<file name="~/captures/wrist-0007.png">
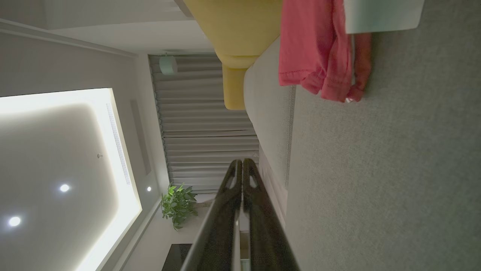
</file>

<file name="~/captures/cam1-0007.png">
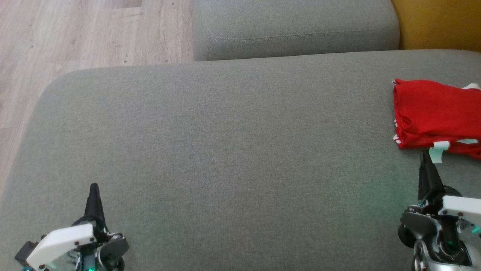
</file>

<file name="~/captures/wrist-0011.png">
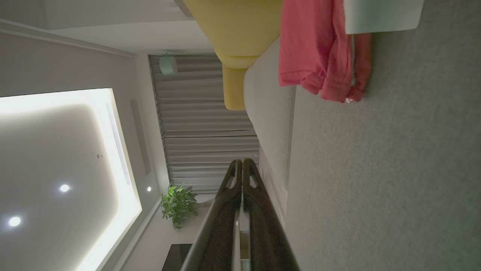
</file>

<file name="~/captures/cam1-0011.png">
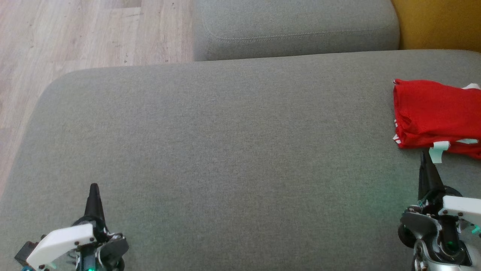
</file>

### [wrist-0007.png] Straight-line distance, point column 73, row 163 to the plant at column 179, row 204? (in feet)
5.4

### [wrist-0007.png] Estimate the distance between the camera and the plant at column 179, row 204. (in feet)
10.8

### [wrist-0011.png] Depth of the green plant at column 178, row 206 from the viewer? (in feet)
10.7

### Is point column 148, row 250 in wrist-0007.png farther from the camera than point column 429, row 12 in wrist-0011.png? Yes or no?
yes

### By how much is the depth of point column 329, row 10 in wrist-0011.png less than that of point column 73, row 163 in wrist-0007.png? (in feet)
6.7

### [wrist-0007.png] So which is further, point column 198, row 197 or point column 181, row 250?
point column 198, row 197

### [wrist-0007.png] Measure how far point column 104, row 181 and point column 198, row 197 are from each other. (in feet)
6.4

